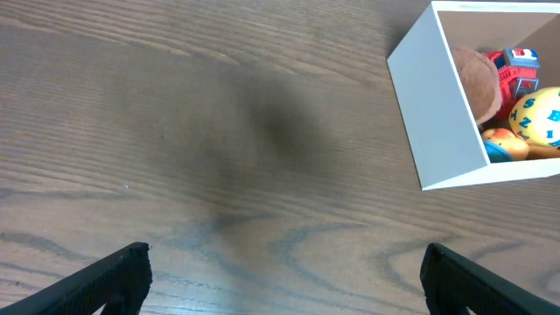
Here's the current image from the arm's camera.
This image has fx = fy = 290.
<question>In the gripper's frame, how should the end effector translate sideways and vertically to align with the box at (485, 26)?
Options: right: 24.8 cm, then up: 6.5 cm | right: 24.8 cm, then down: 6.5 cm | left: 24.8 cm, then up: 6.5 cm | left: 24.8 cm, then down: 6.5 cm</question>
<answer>right: 24.8 cm, then up: 6.5 cm</answer>
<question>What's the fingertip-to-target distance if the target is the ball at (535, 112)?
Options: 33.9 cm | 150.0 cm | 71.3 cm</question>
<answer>33.9 cm</answer>
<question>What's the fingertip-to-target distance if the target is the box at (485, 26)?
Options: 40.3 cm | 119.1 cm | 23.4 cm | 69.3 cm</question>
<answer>40.3 cm</answer>
